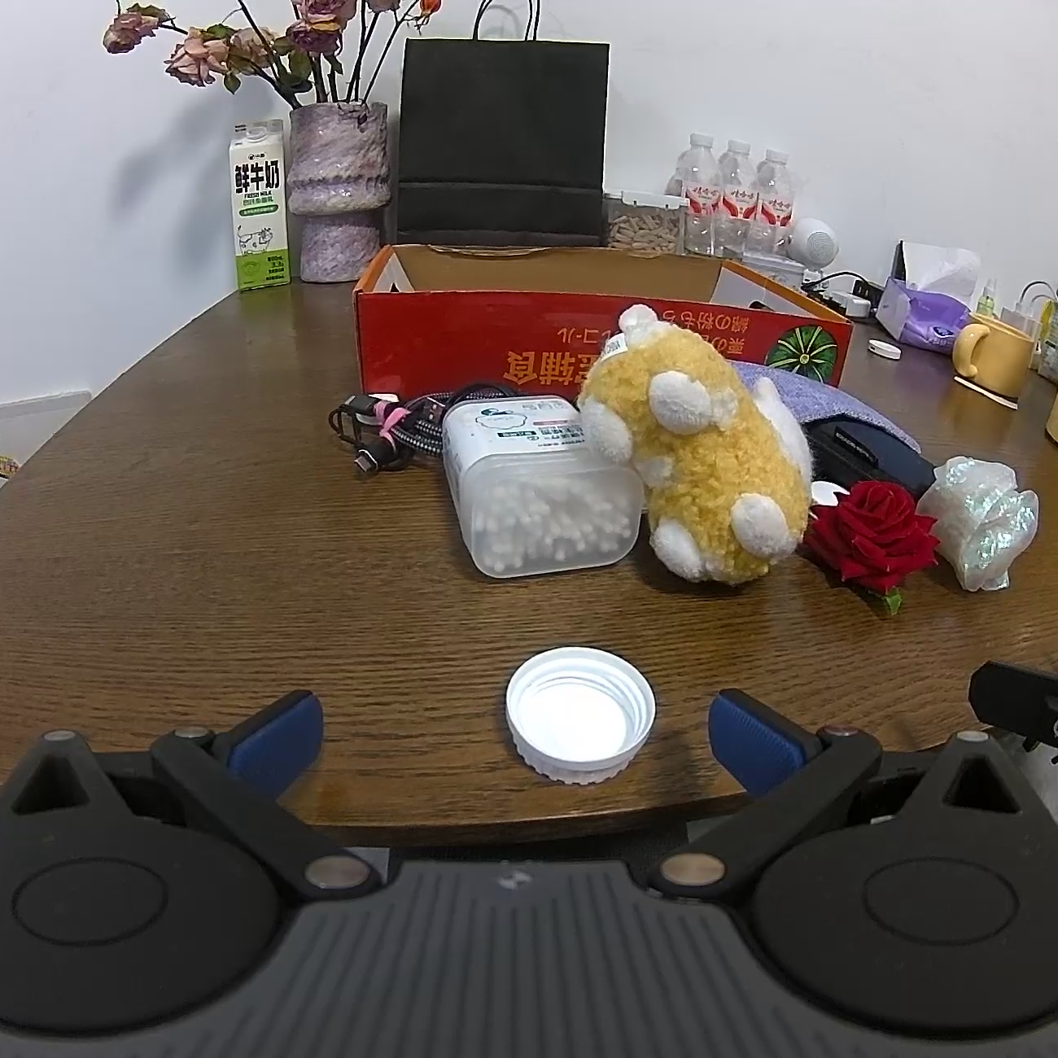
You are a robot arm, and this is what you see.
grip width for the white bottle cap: 4.2cm
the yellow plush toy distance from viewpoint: 19.9cm
